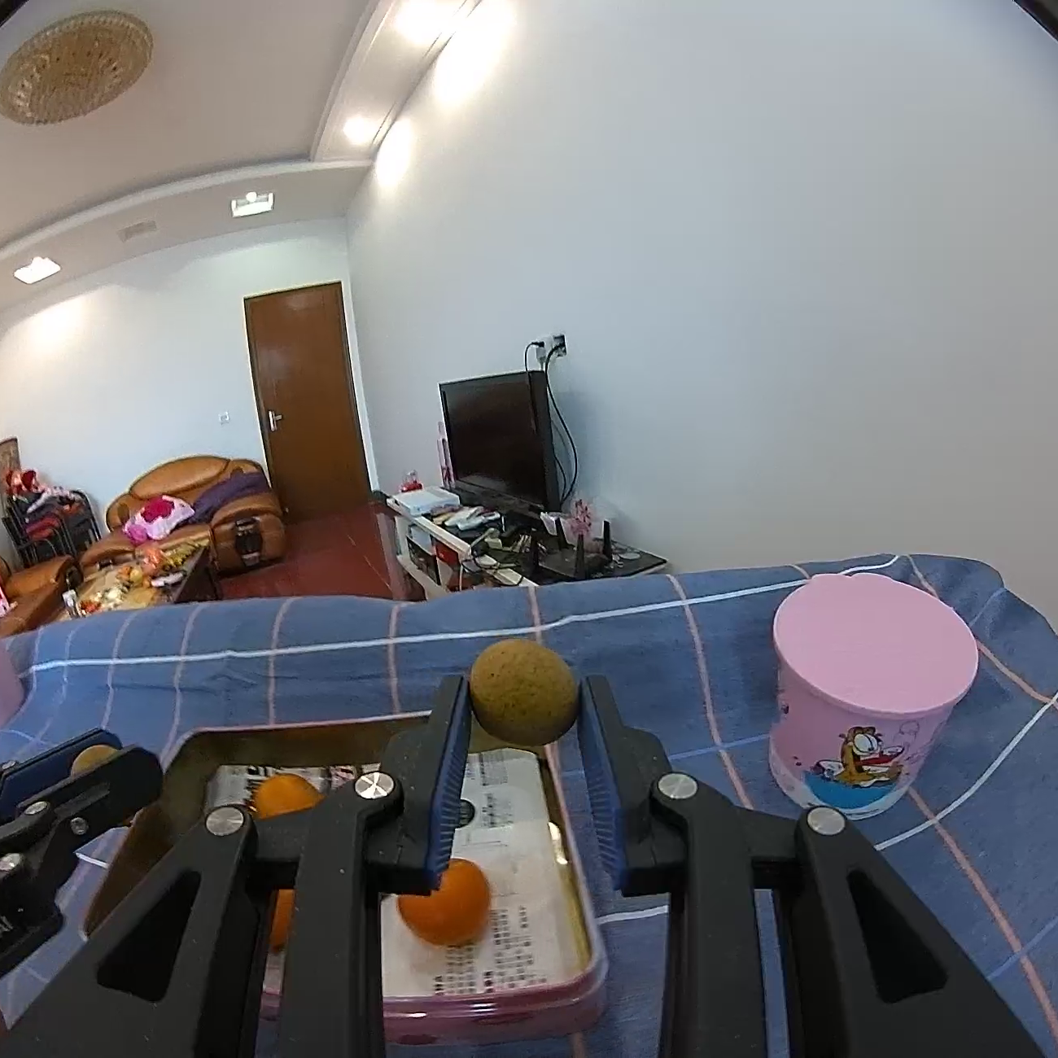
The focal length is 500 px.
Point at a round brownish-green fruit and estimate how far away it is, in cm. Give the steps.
Pixel: (524, 688)
Edge pixels: (520, 639), (527, 745)
Size in pixels = √((527 − 520)² + (745 − 639)²) = 106 px
Physical size ≈ 2.5 cm
Distance = focal length × physical size / size in pixels = 500 × 2.5 / 106 = 11.8 cm
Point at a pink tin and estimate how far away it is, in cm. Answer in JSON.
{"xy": [877, 662], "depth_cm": 16.2}
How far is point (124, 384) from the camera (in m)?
3.02
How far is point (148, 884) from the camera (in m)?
0.05
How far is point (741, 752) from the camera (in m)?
0.24
